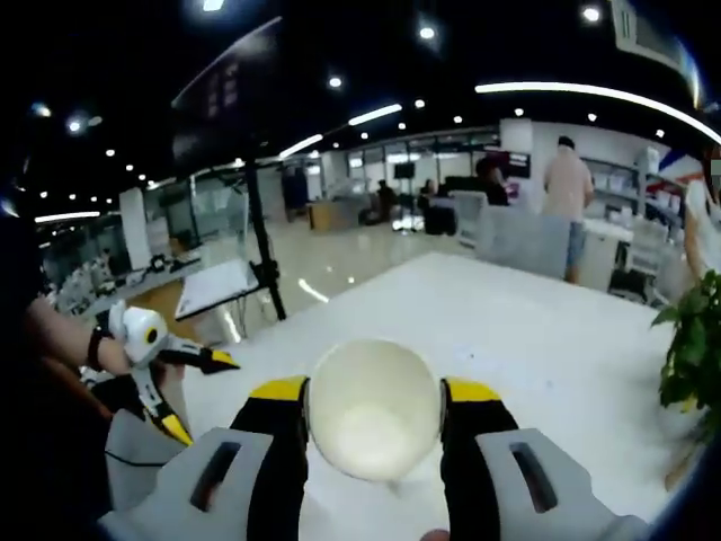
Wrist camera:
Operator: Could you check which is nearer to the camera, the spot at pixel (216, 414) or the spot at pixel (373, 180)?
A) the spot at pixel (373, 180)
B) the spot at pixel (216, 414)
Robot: B)
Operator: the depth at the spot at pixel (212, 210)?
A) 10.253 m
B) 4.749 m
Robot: B)
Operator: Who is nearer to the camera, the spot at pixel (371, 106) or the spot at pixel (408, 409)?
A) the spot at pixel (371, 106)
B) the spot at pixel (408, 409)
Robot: B)
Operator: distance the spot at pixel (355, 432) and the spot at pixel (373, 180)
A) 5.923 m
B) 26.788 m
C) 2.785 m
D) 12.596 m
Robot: A)
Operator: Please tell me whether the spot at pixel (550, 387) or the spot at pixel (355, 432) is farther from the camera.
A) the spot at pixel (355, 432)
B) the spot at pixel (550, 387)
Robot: B)
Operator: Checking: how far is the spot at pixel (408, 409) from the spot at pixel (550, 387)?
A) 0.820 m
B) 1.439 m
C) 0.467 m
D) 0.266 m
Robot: C)
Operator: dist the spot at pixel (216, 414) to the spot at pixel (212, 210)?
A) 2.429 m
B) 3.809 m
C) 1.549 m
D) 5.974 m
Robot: D)
